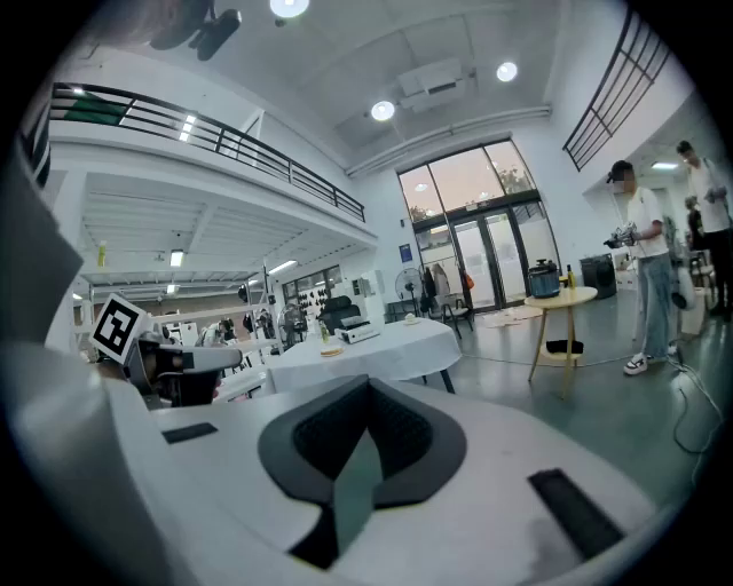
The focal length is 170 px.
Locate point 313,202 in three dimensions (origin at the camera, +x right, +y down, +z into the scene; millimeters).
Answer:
(-896, -1464, 2655)

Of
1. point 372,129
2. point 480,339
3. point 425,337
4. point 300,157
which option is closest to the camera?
point 425,337

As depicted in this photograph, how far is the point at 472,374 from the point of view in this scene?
1591 millimetres

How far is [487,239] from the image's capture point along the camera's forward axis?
377.7 cm

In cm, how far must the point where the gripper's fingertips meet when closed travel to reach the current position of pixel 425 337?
95.3

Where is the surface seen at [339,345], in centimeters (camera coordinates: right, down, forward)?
(-19.5, 40.4, 120.4)

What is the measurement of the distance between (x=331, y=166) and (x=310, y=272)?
3610mm

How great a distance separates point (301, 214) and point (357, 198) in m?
3.236

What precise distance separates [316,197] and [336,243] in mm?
2095

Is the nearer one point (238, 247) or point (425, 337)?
point (425, 337)

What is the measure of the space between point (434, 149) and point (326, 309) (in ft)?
16.580

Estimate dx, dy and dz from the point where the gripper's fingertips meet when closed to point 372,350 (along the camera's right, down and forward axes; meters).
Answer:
(0.041, 0.294, 0.831)

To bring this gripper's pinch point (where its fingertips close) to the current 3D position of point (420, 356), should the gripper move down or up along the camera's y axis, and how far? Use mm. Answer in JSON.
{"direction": "down", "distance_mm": 332}

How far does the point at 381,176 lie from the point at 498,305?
193.57 inches

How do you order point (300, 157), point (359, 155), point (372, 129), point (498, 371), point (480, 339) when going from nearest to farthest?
point (498, 371) → point (480, 339) → point (300, 157) → point (372, 129) → point (359, 155)

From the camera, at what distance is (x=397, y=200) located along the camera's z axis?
4602mm

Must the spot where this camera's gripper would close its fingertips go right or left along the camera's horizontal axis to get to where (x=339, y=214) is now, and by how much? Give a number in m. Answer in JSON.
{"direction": "left", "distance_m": 0.540}

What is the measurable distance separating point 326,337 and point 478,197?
490.4 cm

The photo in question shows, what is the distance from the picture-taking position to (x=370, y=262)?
5.045 m

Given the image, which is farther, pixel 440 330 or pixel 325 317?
pixel 325 317

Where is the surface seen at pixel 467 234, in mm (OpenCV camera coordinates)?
(2625, -1432, 4006)

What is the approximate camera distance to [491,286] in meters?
3.806

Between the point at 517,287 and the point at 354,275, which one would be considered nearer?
the point at 517,287

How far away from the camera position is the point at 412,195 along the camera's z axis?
15.073 feet

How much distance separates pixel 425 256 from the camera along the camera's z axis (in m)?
4.532

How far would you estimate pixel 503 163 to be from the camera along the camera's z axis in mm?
3303

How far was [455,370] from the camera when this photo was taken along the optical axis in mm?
1810
